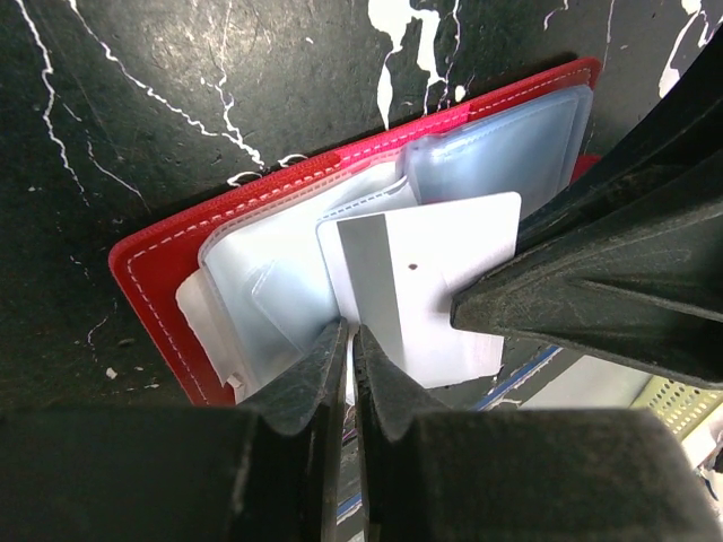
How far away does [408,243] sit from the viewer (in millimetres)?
125

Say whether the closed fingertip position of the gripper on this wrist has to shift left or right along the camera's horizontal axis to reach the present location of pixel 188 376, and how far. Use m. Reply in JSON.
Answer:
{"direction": "left", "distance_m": 0.044}

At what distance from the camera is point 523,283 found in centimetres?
12.4

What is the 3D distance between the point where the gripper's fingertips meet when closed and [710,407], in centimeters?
69.9

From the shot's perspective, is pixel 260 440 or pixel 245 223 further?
pixel 245 223

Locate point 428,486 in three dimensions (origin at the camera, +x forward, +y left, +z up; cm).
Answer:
(3.0, -0.5, -1.4)

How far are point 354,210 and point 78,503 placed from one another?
0.320 ft

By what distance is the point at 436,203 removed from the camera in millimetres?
117

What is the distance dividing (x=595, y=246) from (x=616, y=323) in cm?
3.2

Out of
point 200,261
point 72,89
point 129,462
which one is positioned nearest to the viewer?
point 129,462

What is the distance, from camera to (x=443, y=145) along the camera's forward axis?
120 mm

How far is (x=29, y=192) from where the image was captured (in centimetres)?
8.0

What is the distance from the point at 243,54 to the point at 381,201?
0.051 meters

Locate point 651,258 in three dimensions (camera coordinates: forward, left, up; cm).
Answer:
(11.5, -7.8, 0.4)

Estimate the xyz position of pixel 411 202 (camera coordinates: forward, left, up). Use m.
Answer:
(0.125, -0.016, 0.020)

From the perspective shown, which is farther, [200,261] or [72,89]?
[200,261]

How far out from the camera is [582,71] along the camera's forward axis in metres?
0.143

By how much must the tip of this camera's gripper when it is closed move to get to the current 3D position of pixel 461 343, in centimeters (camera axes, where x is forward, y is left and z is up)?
(0.7, -4.0, -0.6)

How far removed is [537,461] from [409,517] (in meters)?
0.010

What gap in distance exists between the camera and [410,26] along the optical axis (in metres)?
0.105

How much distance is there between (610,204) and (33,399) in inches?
6.18

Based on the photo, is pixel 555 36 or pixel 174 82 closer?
pixel 174 82

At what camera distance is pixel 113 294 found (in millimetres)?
100

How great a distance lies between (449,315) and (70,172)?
11.1cm

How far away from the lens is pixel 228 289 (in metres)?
0.107

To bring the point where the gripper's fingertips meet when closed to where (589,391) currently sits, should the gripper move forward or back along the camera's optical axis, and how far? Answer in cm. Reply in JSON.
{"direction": "forward", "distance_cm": 31.8}

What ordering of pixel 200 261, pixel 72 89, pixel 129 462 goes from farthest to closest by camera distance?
pixel 200 261, pixel 72 89, pixel 129 462
